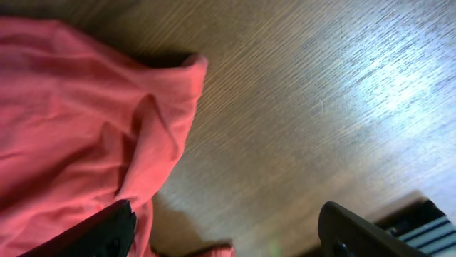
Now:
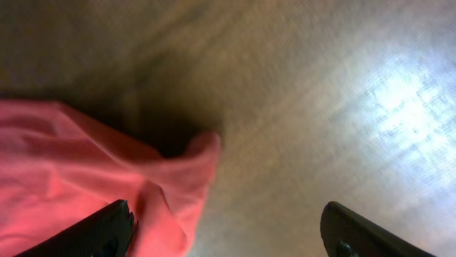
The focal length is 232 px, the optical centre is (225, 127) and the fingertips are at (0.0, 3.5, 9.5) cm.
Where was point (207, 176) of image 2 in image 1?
[197, 89]
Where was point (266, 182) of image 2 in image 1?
[246, 103]
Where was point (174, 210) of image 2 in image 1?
[167, 122]
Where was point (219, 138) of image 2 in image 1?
[207, 59]
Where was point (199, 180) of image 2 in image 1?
[189, 92]
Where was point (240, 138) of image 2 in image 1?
[225, 61]
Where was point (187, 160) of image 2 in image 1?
[181, 72]
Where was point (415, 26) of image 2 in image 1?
out of view
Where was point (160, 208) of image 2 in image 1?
[154, 122]
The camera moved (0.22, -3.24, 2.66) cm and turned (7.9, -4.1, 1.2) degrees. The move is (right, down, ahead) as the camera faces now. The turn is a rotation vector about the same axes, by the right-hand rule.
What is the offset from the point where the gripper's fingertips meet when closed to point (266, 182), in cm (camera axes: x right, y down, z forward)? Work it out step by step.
Same point in image 1: (246, 103)
Lens distortion: small
Without the rotation = (246, 103) rotated by (-7.9, 4.1, -1.2) degrees = (263, 134)
Shift in y = 134 - 182 = -48 px
Pixels from centre = 134 - 127 = 7 px
Depth = (focal length × move down - pixels from centre × move ahead) / shift = (232 × (-3.24) - 7 × 2.66) / (-48) = (-751.68 - 18.62) / (-48) = -770.3 / (-48) = 16.0 cm
Right of the camera = (x - centre x) × depth / focal length = (266 - 225) × 16.0 / 232 = 2.8 cm
Down from the camera = (y - centre y) × depth / focal length = (182 - 127) × 16.0 / 232 = 3.8 cm
From the fingertips = (right, down, depth) - fingertips = (2.8, 3.8, 16.0) - (0.0, 3.5, 9.5) = (2.8, 0.3, 6.5) cm
Between the fingers? no
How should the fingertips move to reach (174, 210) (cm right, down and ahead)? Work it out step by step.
Same point in image 1: (167, 122)
Lens distortion: small
Without the rotation = (167, 122) rotated by (-7.9, 4.1, -1.2) degrees = (184, 155)
Shift in y = 155 - 210 = -55 px
Pixels from centre = 155 - 127 = 28 px
Depth = (focal length × move down - pixels from centre × move ahead) / shift = (232 × (-3.24) - 28 × 2.66) / (-55) = (-751.68 - 74.48) / (-55) = -826.16 / (-55) = 15.0 cm
Right of the camera = (x - centre x) × depth / focal length = (174 - 225) × 15.0 / 232 = -3.3 cm
Down from the camera = (y - centre y) × depth / focal length = (210 - 127) × 15.0 / 232 = 5.4 cm
From the fingertips = (right, down, depth) - fingertips = (-3.3, 5.4, 15.0) - (0.0, 3.5, 9.5) = (-3.3, 1.9, 5.5) cm
Between the fingers? no
